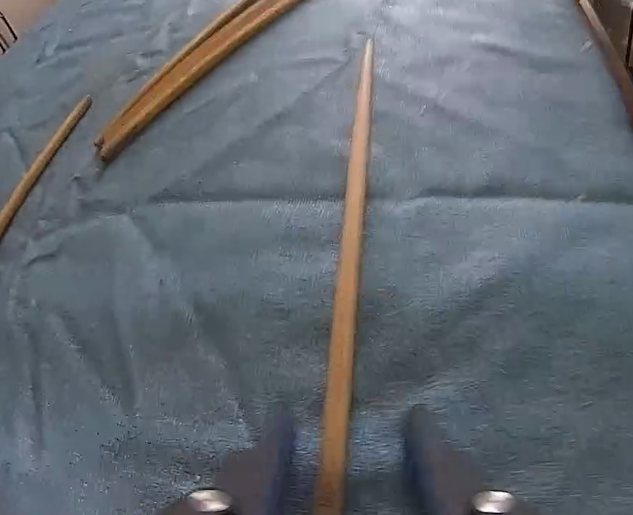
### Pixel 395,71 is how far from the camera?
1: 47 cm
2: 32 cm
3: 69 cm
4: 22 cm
4: 22 cm

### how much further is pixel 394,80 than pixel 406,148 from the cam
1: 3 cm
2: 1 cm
1: 3 cm

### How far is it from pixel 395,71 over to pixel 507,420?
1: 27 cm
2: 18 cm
2: 18 cm

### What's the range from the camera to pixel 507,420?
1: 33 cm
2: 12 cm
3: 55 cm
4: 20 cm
2: 12 cm

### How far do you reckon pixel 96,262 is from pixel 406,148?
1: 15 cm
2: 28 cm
1: 15 cm

